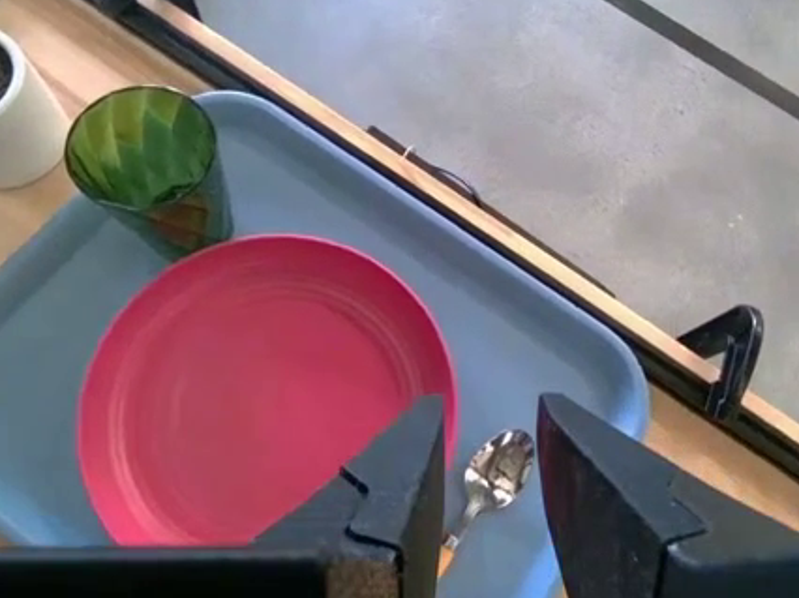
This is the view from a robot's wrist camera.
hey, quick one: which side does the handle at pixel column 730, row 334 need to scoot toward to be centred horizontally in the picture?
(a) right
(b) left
(b)
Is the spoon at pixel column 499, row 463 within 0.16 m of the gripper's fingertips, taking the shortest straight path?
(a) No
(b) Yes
(a)
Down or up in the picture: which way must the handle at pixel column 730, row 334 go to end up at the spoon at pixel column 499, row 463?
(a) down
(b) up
(a)
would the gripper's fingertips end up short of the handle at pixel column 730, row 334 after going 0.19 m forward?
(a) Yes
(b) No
(a)
